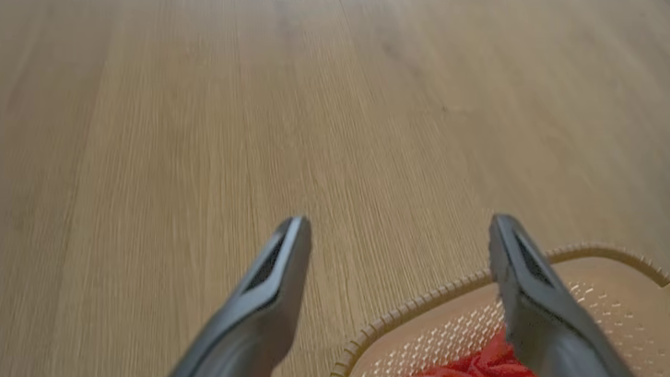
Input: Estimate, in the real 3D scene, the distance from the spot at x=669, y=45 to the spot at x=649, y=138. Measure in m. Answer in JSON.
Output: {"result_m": 0.326}
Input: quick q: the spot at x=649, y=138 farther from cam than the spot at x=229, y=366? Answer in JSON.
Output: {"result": true}
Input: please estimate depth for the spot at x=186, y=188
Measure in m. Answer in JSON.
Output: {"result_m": 0.559}
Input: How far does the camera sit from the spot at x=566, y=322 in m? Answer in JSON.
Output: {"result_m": 0.072}
